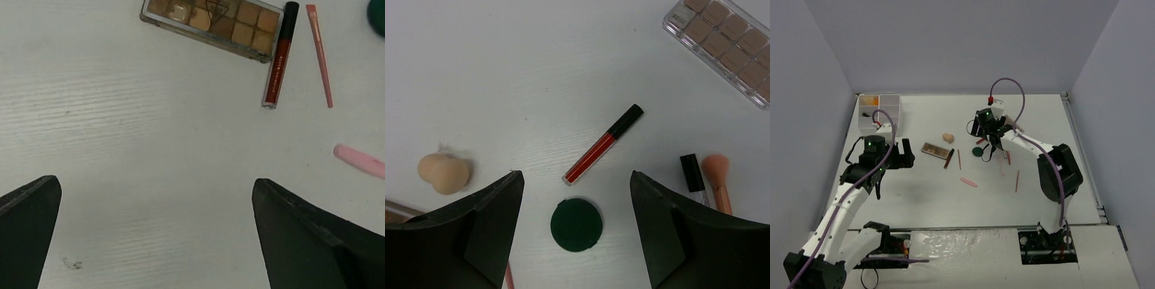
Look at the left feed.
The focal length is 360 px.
How far does the short pink stick near 368,163 sit from the gripper fingertips? Reply in plain English.
Distance from the fingertips to the short pink stick near 368,163: 29.2 cm.
The thin pink-red stick near 320,55, the dark-red tube near 279,55: which is nearer to the fingertips? Answer in a sentence.
The hand is nearer to either the thin pink-red stick near 320,55 or the dark-red tube near 279,55, and that one is the dark-red tube.
Should the hand be moved left or right to match up with the brown eyeshadow palette near 212,13? Answer in a sentence.
For alignment with the brown eyeshadow palette near 212,13, the direction of travel is right.
Quick check: fingertips to the brown eyeshadow palette near 212,13, along the approach axis, how far? Answer in a sentence.
Looking down the gripper's axis, the fingertips are behind the brown eyeshadow palette near 212,13 by 21.7 cm.
